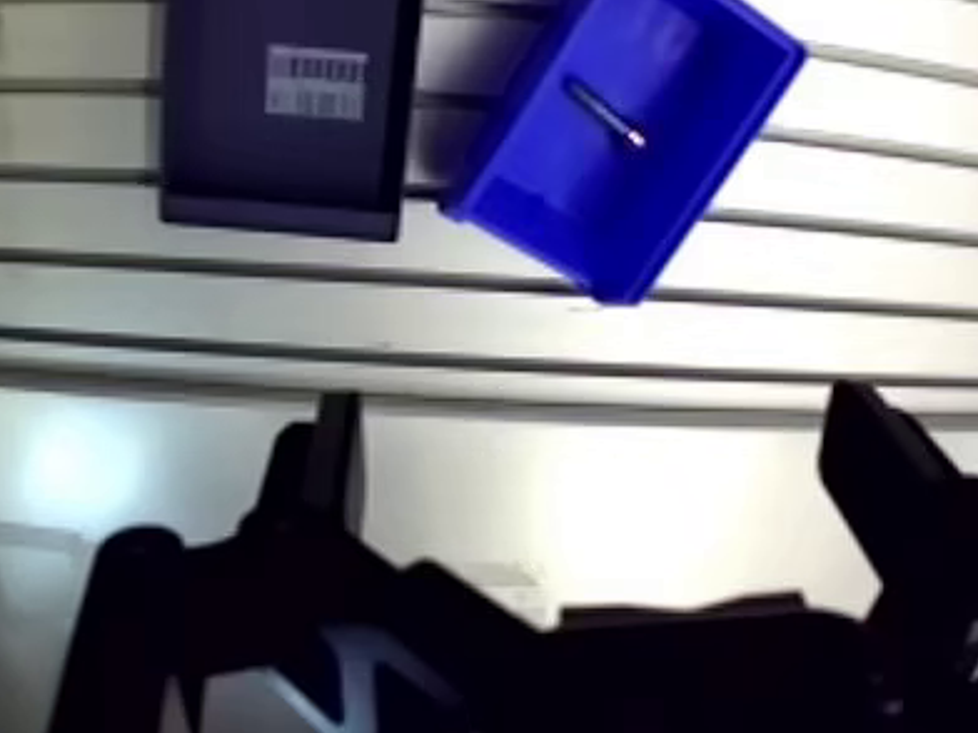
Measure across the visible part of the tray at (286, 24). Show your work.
True size ~ 12.7 cm
Endpoints: (164, 14), (418, 35)
Size in pixels = sqrt((418 - 164)**2 + (35 - 14)**2) = 255 px
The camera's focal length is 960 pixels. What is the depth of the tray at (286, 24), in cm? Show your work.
Distance = focal length * true size / size in pixels = 960 * 12.7 / 255 = 47.8 cm
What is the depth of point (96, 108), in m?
0.49
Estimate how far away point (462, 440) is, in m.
0.56
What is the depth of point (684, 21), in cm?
47.5
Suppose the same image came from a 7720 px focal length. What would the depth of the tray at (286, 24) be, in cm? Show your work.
Distance = focal length * true size / size in pixels = 7720 * 12.7 / 255 = 384.5 cm
